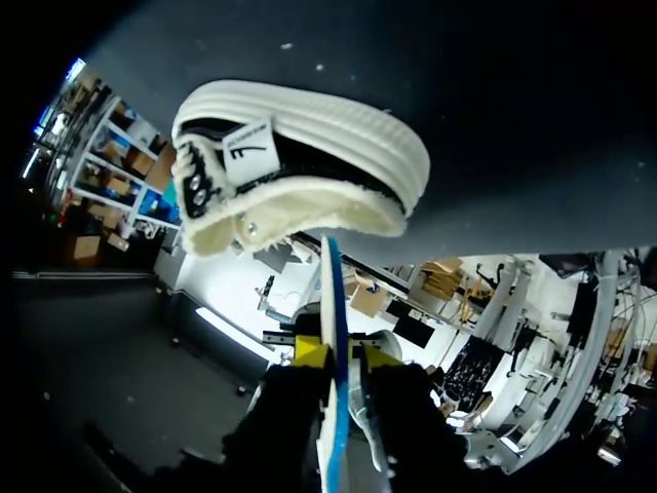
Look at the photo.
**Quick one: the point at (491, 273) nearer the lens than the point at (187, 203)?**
nope

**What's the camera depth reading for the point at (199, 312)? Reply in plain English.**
Looks like 3.1 m.

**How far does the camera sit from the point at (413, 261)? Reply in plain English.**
It's roughly 0.4 m from the lens.

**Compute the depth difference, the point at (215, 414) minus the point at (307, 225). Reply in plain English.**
It's 2.1 m deeper.

